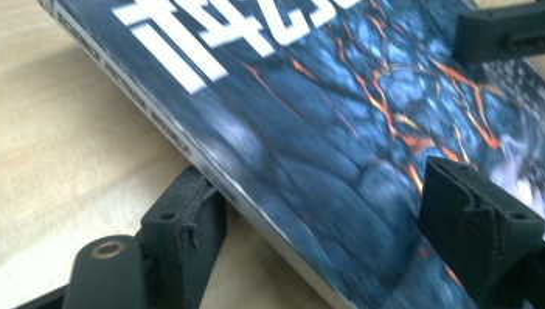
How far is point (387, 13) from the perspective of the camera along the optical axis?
0.14m

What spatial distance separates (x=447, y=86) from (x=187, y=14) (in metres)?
0.11

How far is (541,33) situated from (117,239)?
0.17m

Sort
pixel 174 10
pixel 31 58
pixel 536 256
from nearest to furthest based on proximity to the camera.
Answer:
pixel 536 256 → pixel 174 10 → pixel 31 58

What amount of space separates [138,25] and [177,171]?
4.6 centimetres

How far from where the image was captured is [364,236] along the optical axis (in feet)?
0.28

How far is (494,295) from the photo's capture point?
0.215 ft

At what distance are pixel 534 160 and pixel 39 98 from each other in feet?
0.64

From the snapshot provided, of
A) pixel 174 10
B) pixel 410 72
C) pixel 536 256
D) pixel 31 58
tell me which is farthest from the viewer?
pixel 410 72

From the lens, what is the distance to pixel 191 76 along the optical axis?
0.08 meters

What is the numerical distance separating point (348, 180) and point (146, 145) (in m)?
0.06

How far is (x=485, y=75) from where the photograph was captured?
0.16m

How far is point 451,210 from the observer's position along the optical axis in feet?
0.26

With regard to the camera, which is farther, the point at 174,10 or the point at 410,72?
the point at 410,72

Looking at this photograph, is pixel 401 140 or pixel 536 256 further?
pixel 401 140

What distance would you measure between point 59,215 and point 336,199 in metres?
0.07

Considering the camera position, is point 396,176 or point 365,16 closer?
point 396,176

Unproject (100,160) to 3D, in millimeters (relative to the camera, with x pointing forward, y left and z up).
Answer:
(102, 51, -2)

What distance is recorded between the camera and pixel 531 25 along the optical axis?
0.449ft

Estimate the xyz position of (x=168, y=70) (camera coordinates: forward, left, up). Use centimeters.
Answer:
(7.9, 2.4, 1.9)

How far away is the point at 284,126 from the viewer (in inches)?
3.45

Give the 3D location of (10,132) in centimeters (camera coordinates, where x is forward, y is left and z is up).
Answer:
(9.6, 7.3, 0.6)

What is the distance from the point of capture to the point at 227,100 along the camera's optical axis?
0.08m
